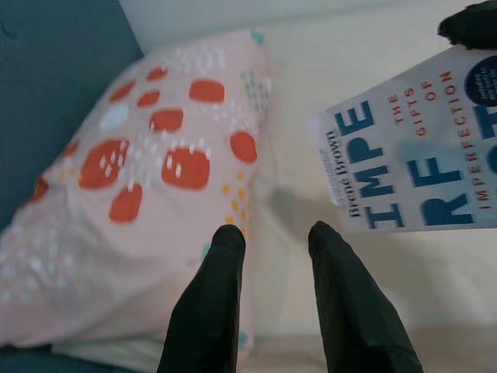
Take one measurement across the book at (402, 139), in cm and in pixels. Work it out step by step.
True span ~ 15.7 cm
Endpoints: (401, 74), (405, 230)
Apparent span = sqrt((405 - 401)**2 + (230 - 74)**2) = 156 px
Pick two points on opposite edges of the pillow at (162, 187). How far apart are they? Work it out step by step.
True span ~ 63.4 cm
Endpoints: (43, 343), (266, 52)
Apparent span = sqrt((266 - 43)**2 + (343 - 52)**2) = 367 px
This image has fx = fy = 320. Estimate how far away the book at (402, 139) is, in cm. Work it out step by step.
Distance from the camera = focal length * true span / apparent span = 320 * 15.7 / 156 = 32.2 cm
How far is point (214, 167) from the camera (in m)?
0.434
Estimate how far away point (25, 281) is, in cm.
37.5
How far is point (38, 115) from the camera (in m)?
0.545
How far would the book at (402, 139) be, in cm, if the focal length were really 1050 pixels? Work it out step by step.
Distance from the camera = focal length * true span / apparent span = 1050 * 15.7 / 156 = 105.7 cm
